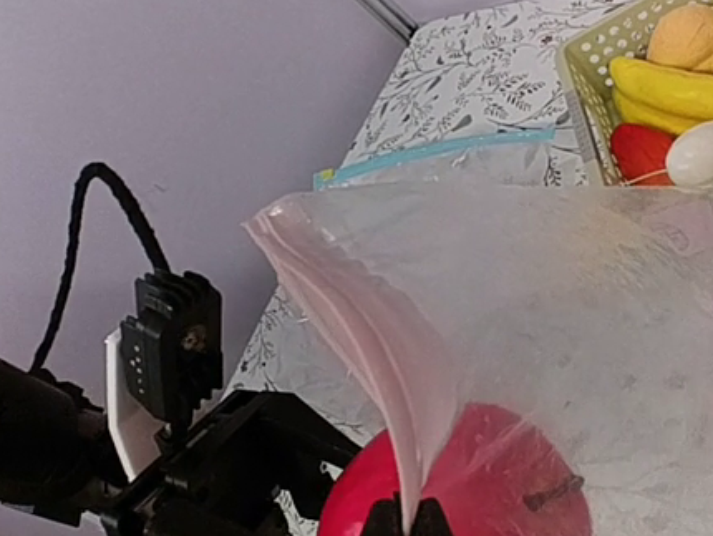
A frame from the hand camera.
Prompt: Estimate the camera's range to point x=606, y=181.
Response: Around 0.372 meters.

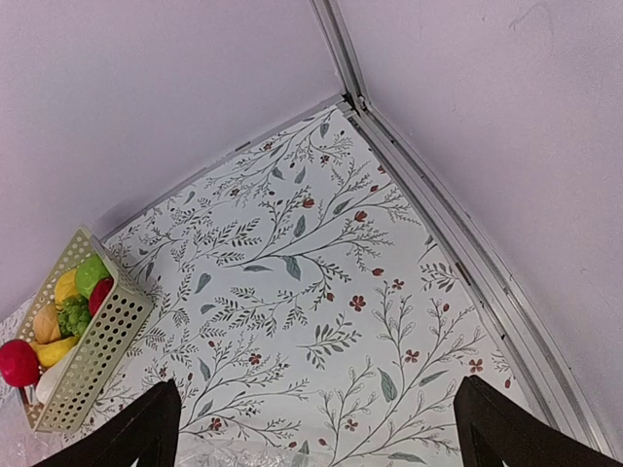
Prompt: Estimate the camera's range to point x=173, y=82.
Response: Around 0.427 meters.

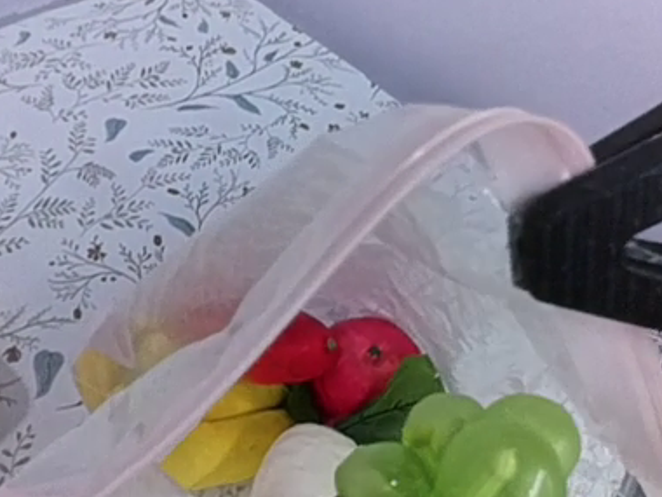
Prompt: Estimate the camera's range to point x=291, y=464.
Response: Around 0.258 meters.

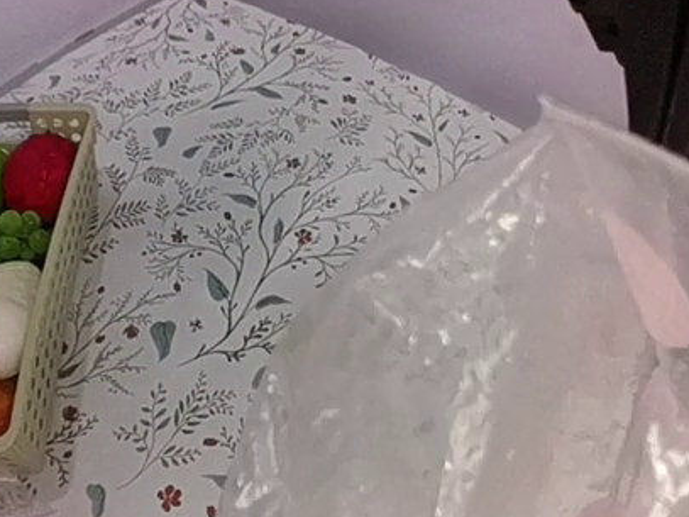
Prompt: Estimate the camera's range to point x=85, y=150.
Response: Around 0.405 meters.

